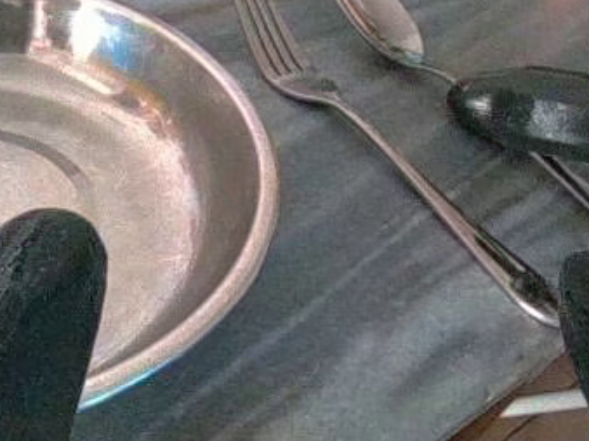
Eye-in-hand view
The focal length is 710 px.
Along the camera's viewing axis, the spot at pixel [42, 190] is 20.3 centimetres out.
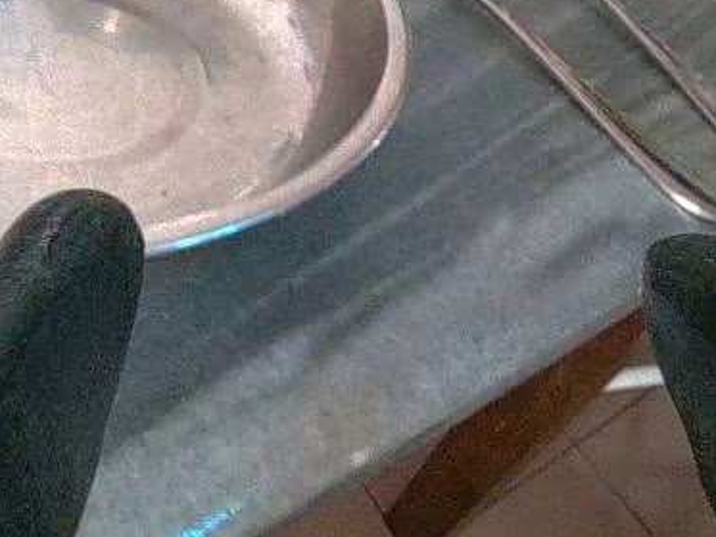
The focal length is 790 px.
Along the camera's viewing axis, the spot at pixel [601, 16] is 27.1 centimetres out.
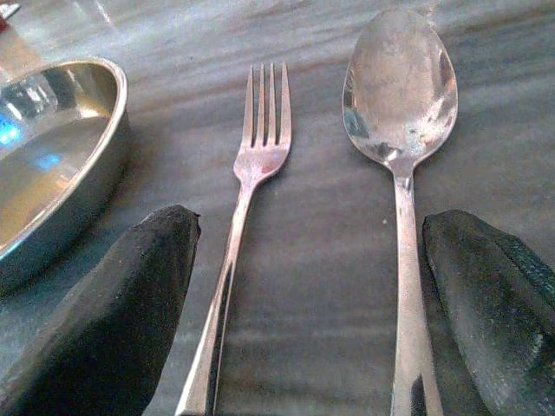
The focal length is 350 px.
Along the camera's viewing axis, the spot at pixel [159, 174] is 15.4 centimetres out.
